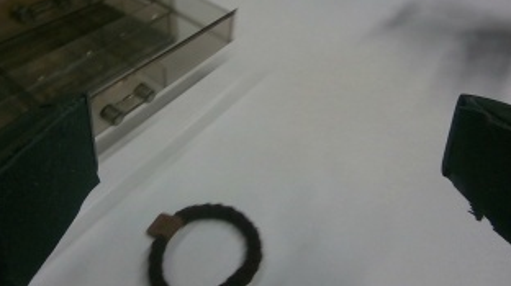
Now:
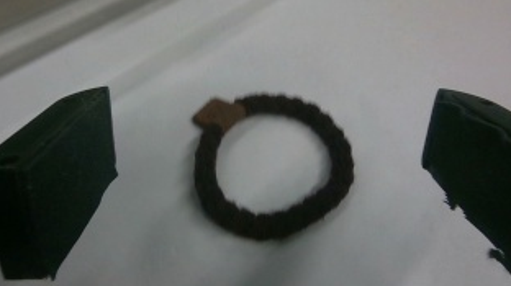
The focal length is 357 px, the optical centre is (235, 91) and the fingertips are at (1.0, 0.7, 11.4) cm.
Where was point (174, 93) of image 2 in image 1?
[132, 215]
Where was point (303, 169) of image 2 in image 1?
[228, 256]
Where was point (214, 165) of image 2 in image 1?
[161, 266]
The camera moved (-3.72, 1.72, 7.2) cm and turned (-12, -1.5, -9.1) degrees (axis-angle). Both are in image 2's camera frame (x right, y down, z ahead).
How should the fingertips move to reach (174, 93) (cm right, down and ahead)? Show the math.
Same point in image 1: (132, 215)
Lens distortion: small
With the camera's turn undone = (132, 215) rotated by (12, 1.5, 9.1) degrees = (135, 120)
Shift in x = 135 - 174 = -39 px
Pixels from centre = 135 - 235 = -100 px
Depth = (focal length * move right - pixels from centre * move ahead) / shift = (357 * (-3.72) - (-100) * 7.2) / (-39) = (-1328.04 - (-720)) / (-39) = -608.04 / (-39) = 15.6 cm
Right of the camera = (x - centre x) * depth / focal length = (174 - 235) * 15.6 / 357 = -2.7 cm
Down from the camera = (y - centre y) * depth / focal length = (93 - 91) * 15.6 / 357 = 0.1 cm
From the fingertips = (right, down, depth) - fingertips = (-2.7, 0.1, 15.6) - (1.0, 0.7, 11.4) = (-3.7, -0.6, 4.2) cm
Would the fingertips close on that exact spot? no
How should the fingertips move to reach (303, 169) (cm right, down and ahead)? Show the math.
Same point in image 1: (228, 256)
Lens distortion: small
With the camera's turn undone = (228, 256) rotated by (12, 1.5, 9.1) degrees = (219, 170)
Shift in x = 219 - 303 = -84 px
Pixels from centre = 219 - 235 = -16 px
Depth = (focal length * move right - pixels from centre * move ahead) / shift = (357 * (-3.72) - (-16) * 7.2) / (-84) = (-1328.04 - (-115.2)) / (-84) = -1212.84 / (-84) = 14.4 cm
Right of the camera = (x - centre x) * depth / focal length = (303 - 235) * 14.4 / 357 = 2.7 cm
Down from the camera = (y - centre y) * depth / focal length = (169 - 91) * 14.4 / 357 = 3.1 cm
From the fingertips = (right, down, depth) - fingertips = (2.7, 3.1, 14.4) - (1.0, 0.7, 11.4) = (1.7, 2.4, 3.0) cm
Would the fingertips close on that exact spot? no
